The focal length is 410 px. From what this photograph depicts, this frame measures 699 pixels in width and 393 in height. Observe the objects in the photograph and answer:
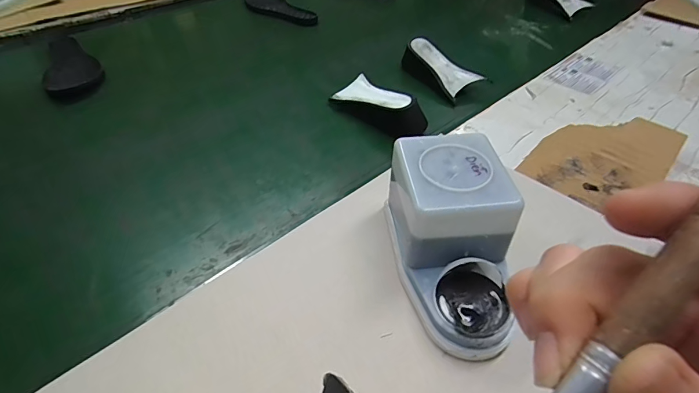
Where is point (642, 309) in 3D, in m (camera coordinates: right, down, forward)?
(0.073, 0.028, 0.103)

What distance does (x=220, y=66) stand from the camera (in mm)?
792

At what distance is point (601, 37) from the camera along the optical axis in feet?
2.749

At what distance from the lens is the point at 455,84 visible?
2.271ft

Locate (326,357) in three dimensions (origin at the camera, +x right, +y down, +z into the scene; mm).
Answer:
(-20, 138, 353)

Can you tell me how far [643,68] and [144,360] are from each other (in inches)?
35.02

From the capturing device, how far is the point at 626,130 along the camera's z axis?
0.564 m

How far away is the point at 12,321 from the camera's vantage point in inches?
15.25

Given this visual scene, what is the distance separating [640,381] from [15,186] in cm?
65.8

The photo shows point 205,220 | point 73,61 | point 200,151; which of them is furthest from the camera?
point 73,61

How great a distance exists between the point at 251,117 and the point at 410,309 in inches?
16.10

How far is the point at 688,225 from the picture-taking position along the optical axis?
0.104m

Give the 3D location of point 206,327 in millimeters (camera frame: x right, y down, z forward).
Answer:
(-128, 117, 366)

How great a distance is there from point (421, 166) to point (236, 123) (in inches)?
14.24

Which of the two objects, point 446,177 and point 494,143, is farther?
point 494,143

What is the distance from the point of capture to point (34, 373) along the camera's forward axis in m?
0.357

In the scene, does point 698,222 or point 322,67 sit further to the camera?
point 322,67

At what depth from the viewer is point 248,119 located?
2.113 ft

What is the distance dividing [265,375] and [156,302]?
0.146m

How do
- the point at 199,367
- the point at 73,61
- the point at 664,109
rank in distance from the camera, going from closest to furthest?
the point at 199,367, the point at 664,109, the point at 73,61

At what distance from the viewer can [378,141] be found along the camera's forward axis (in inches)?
22.89

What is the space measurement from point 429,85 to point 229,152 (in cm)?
36.6

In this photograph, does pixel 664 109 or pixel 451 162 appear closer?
pixel 451 162
